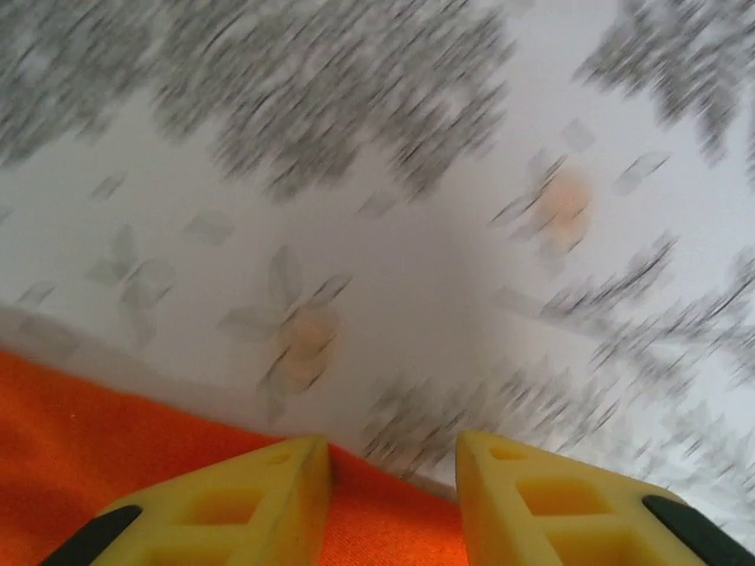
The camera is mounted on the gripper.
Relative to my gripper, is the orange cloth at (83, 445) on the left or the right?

Easy: left.

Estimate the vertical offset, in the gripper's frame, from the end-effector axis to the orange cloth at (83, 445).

Target offset 0.3 inches up.

